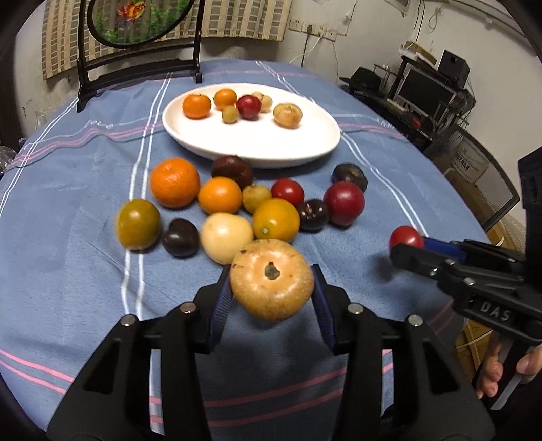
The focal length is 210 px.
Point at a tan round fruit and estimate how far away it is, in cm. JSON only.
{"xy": [271, 283], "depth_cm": 9.8}
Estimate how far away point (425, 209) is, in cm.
24.2
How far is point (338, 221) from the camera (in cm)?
18.4
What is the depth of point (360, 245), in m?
0.188
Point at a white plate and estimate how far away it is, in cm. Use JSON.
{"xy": [257, 146], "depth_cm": 25.6}
